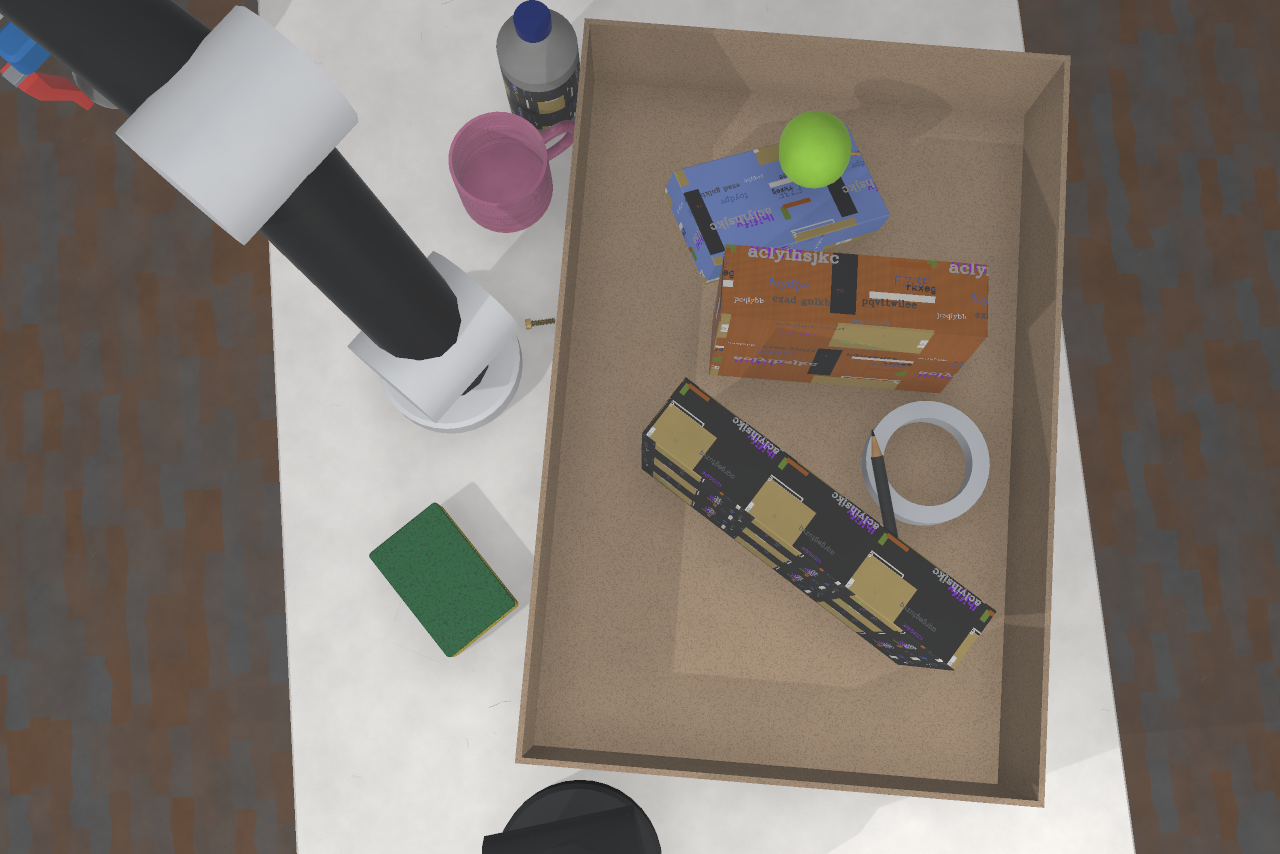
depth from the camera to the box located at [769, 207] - 1136 mm.
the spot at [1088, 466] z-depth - 1836 mm.
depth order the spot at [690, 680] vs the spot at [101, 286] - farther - The spot at [101, 286].
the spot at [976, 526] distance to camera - 1163 mm.
